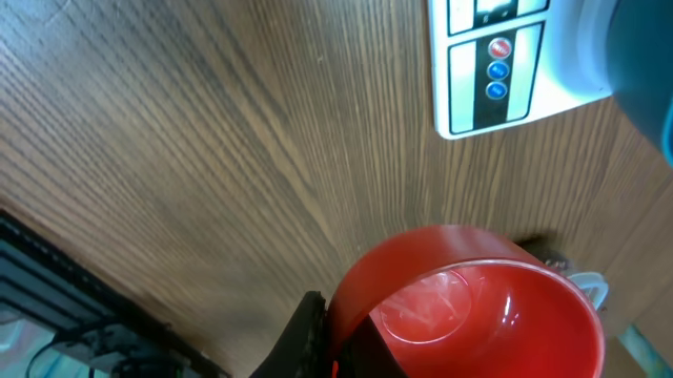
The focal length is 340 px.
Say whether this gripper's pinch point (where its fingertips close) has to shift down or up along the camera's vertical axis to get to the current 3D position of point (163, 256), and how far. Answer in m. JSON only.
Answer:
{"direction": "down", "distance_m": 0.024}

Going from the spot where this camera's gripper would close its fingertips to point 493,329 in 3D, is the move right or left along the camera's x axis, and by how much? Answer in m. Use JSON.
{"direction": "right", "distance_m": 0.047}

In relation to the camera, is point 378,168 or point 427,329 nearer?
point 427,329

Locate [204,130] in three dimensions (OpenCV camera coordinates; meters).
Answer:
(-0.086, -0.038, 0.221)

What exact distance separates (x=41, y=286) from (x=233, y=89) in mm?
220

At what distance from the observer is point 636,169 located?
345 mm

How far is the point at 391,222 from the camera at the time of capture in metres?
0.323

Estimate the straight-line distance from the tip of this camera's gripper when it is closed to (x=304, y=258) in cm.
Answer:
24.3

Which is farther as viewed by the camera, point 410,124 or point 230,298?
point 230,298

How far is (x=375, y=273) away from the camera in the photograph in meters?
0.079

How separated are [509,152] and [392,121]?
4.65 inches

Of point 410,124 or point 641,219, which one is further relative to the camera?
point 641,219

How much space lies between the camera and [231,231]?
0.949ft

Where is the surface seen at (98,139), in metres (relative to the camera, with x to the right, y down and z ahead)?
(-0.149, -0.032, 0.210)

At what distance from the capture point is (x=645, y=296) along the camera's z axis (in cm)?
61.5

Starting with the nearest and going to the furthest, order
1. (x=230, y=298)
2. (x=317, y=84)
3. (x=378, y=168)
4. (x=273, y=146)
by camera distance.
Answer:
(x=317, y=84)
(x=273, y=146)
(x=378, y=168)
(x=230, y=298)

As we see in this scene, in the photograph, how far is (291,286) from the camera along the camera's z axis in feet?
1.190

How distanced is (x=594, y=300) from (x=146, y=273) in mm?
457

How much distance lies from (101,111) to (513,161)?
0.311 metres

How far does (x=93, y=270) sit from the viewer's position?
0.941ft

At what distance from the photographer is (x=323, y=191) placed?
0.279 meters

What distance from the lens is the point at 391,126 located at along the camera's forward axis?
0.248 meters

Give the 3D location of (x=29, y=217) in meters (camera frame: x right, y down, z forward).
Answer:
(-0.218, 0.020, 0.239)

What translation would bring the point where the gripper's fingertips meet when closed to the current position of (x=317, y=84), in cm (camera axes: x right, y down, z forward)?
(-1.2, -10.0, 12.0)

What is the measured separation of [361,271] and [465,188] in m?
0.253

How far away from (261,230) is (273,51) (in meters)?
0.154

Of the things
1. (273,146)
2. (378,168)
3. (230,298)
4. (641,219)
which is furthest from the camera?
(641,219)
